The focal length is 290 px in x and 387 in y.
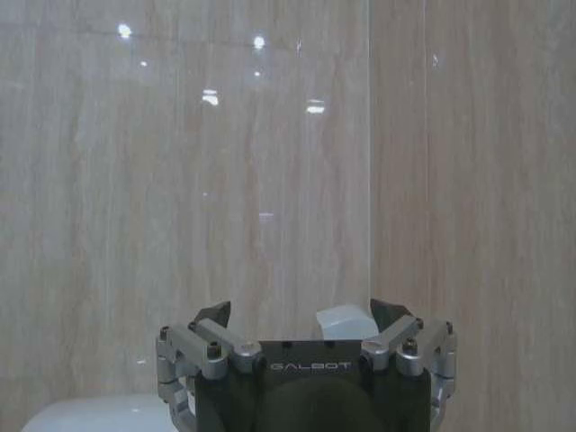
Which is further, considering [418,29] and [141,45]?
[141,45]

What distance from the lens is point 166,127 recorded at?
0.679 m

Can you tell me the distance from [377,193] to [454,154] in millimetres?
272

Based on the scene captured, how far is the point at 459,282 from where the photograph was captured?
406mm

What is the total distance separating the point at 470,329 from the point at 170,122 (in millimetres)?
663

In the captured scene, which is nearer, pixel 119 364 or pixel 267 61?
pixel 119 364

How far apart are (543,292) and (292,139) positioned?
20.93 inches

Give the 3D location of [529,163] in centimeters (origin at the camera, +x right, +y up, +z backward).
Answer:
(25.0, 4.6, -30.1)

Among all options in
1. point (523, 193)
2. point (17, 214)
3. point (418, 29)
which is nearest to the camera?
point (523, 193)

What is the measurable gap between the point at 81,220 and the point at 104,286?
0.122 meters

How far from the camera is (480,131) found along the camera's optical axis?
37.0 centimetres

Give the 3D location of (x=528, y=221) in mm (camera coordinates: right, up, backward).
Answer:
(249, 0, -301)

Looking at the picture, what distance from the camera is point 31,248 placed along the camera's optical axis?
24.62 inches

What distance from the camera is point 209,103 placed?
694 mm

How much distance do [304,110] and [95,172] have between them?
1.628 feet

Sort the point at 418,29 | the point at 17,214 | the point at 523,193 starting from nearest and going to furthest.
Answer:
the point at 523,193
the point at 418,29
the point at 17,214

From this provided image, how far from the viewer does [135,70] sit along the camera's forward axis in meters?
0.677

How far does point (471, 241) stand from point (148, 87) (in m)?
0.695

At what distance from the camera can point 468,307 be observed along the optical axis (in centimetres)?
38.8

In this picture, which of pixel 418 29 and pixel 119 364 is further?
pixel 119 364

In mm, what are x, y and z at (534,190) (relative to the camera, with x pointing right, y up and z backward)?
(250, 25, -296)

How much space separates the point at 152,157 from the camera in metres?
0.672

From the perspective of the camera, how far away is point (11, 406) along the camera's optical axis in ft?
1.943
